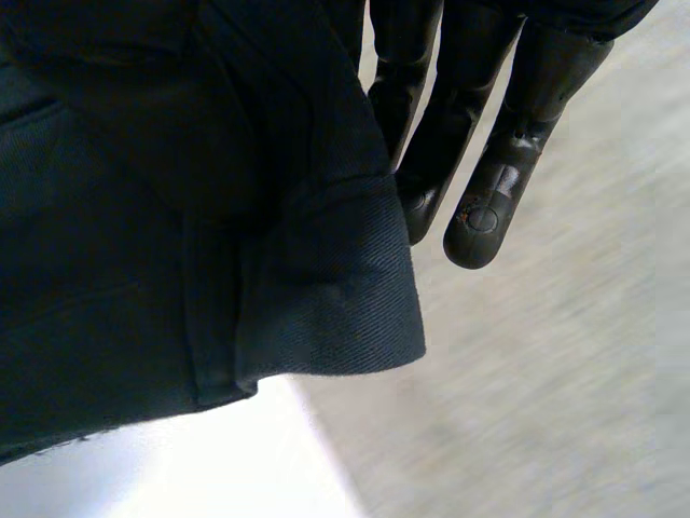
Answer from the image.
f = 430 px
### Out of the point at (346, 422) and the point at (569, 414), which is closer in? Format: JSON
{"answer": "point at (569, 414)"}

### Measure the straight-line distance from the point at (305, 426) to the point at (664, 400). (in mm) Format: JSON
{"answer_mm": 424}

### What's the depth of the point at (305, 426) in this frame, in mm? Format: JSON
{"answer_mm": 560}

### how far the point at (584, 425) from the point at (457, 301)
(in mm) Format: JSON
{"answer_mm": 203}

### What's the distance between the point at (635, 111) and the point at (569, 414), in mm? Format: JSON
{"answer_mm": 364}

### The point at (457, 301) closer than 300 mm to the lens? Format: JSON
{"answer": false}

### Estimate depth: the point at (635, 111). (in mm) Format: JSON
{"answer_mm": 490}

